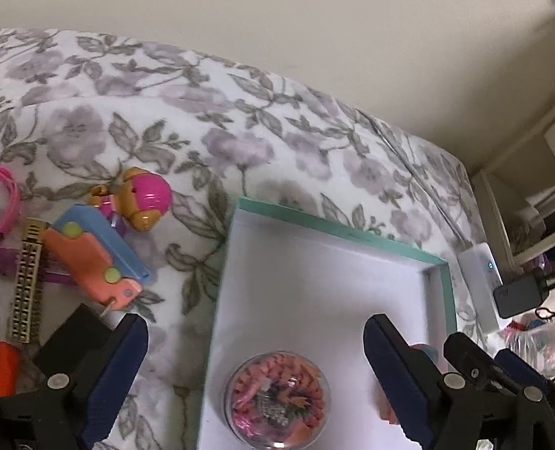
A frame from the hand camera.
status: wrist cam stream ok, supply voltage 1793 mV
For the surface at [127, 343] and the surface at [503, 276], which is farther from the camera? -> The surface at [503, 276].
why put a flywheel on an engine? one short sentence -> A flywheel stores rotational energy to smooth out the engine's uneven power pulses.
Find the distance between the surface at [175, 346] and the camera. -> 190 millimeters.
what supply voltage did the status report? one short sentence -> The reported supply voltage is 1793 mV.
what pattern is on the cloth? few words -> Flowers and leaves
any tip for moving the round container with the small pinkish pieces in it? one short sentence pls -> Keep it level and grip it gently by the sides so the pieces don't spill.
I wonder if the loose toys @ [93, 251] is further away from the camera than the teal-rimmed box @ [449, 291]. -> No.
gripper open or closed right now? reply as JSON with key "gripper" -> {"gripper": "open"}
